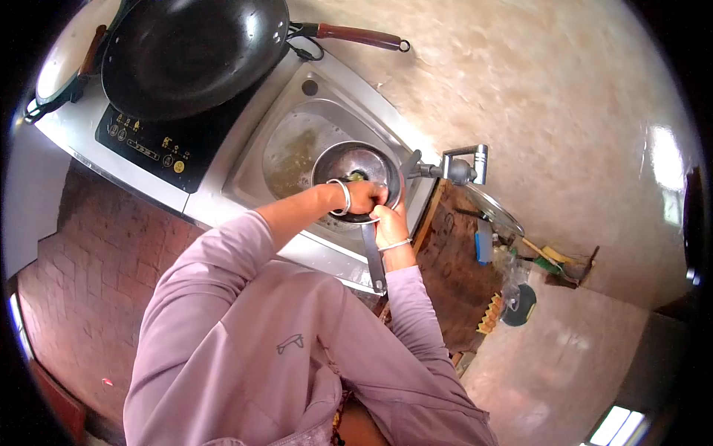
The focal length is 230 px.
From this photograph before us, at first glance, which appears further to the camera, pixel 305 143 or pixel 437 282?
pixel 437 282

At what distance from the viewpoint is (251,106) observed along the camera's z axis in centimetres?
39.6

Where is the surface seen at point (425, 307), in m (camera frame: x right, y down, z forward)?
(0.117, 0.133, 0.346)

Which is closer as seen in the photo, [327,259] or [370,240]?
[370,240]

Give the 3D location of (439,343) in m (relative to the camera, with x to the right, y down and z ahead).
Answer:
(0.144, 0.197, 0.330)

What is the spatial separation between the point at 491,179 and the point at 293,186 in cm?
65.8

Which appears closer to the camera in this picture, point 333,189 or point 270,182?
point 333,189

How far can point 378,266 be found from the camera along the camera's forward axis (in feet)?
1.38

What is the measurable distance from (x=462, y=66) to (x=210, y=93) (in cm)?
47.2

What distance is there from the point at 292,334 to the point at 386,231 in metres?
0.23

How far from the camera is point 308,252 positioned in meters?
0.56

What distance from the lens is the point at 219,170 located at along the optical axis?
1.299 ft

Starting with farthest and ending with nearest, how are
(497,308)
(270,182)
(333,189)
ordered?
(497,308), (270,182), (333,189)

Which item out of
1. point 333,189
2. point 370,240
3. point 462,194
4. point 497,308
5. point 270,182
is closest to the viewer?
point 333,189

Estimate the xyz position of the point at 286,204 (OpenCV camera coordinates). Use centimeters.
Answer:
(-8.5, -2.7, 27.8)

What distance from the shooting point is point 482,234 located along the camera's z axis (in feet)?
2.95

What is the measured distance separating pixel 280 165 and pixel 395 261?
0.38 meters

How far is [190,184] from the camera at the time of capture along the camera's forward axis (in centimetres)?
32.4

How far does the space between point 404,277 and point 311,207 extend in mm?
183

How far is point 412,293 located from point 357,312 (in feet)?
0.32

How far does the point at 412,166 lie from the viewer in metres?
0.56

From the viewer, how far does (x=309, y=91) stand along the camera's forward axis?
44.2cm

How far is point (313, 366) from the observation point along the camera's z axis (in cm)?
19.2
